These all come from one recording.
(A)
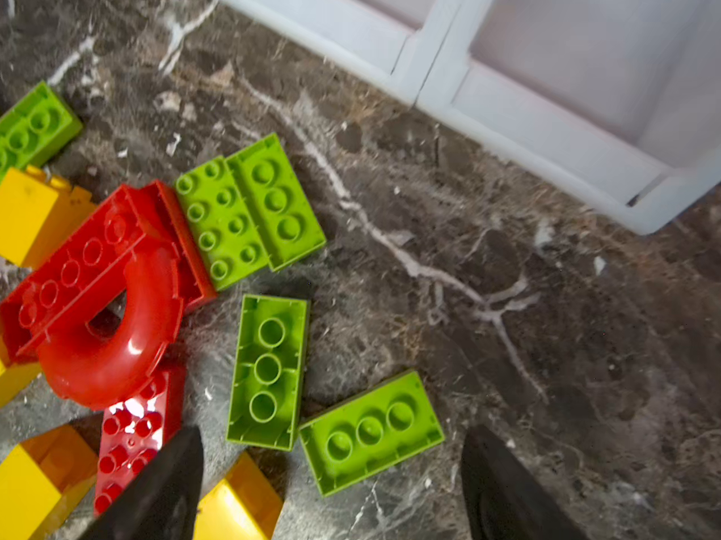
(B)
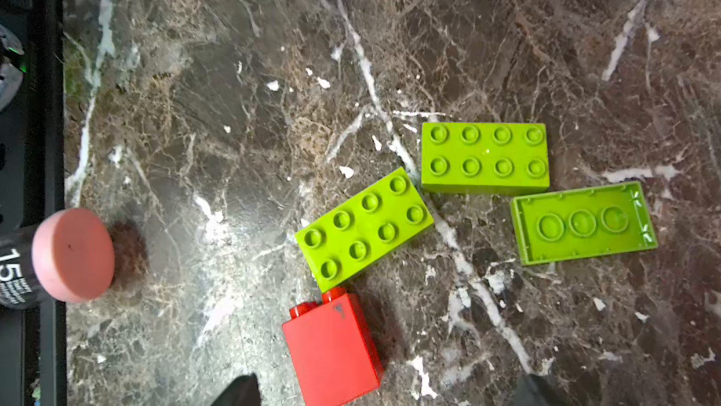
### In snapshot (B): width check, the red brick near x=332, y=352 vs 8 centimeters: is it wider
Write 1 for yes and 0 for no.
0

